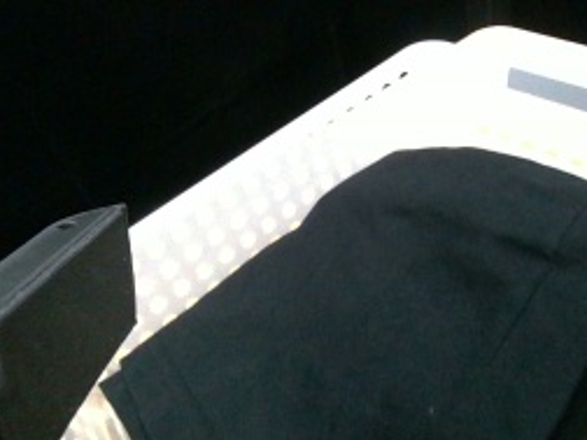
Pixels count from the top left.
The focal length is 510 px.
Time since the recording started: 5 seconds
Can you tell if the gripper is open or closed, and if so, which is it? Can't tell from this view
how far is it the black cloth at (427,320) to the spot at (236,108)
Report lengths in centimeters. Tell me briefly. Around 96.2 centimetres, point to point.
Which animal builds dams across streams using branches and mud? The beaver builds dams from branches and mud.
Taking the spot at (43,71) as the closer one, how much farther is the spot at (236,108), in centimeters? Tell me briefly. 24.1 centimetres.
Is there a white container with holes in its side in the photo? Yes, there is
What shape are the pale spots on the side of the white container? The pale spots are round.
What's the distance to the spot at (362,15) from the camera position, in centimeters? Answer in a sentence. The camera is 114.9 centimetres from the spot at (362,15).
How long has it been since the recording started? 5 seconds
